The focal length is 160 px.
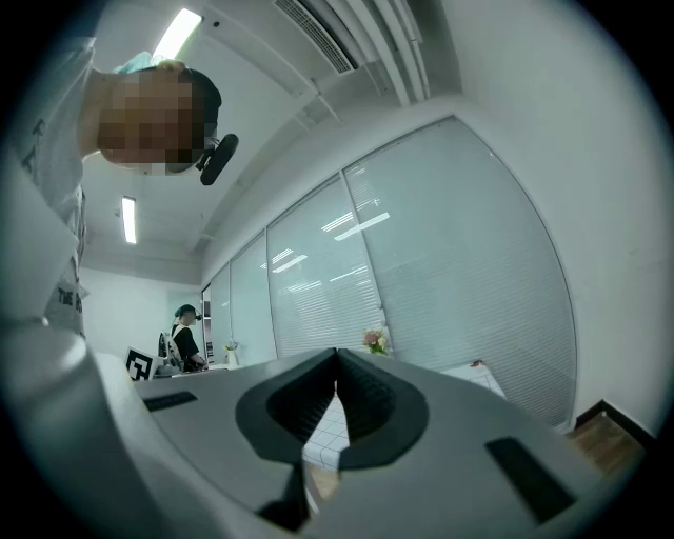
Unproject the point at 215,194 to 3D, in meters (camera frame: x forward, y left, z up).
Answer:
(2.085, 2.046, 1.243)

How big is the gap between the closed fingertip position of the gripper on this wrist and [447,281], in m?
0.89

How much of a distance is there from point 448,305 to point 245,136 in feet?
8.68

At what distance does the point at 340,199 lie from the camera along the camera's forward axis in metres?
1.26

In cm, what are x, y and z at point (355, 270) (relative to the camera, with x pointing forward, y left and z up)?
(108.5, -11.0, -0.4)

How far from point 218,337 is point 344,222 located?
9.231ft

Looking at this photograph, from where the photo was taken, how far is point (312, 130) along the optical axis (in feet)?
5.62

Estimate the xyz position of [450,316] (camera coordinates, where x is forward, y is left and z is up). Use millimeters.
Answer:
(729, -589, -250)

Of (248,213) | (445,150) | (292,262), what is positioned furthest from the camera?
(248,213)

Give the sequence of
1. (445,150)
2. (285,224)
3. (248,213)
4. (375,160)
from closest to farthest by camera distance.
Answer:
(445,150), (375,160), (285,224), (248,213)

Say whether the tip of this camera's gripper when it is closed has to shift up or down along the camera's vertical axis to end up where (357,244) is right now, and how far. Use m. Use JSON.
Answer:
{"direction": "up", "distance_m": 0.227}

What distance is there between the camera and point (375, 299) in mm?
970

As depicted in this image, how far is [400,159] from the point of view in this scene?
101.6cm

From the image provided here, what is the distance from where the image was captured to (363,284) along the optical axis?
40.69 inches

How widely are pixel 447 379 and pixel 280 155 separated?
109.27 inches

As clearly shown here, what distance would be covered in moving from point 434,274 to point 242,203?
9.640ft

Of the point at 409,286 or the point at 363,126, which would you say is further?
the point at 363,126

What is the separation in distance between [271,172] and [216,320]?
2648mm

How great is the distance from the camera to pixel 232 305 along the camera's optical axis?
2.02 meters

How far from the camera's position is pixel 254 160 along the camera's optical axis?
1945 mm

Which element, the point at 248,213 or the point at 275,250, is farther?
the point at 248,213

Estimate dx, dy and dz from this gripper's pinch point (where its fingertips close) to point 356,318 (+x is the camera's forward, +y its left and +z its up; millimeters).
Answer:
(916, -119, -272)

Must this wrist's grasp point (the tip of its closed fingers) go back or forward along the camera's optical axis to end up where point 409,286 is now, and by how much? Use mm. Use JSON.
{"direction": "forward", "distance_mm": 770}

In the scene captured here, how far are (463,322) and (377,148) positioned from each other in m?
1.40

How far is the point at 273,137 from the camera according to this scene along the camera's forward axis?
5.614 ft

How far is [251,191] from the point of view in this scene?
228.1 centimetres

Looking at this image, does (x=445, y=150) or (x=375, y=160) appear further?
(x=375, y=160)
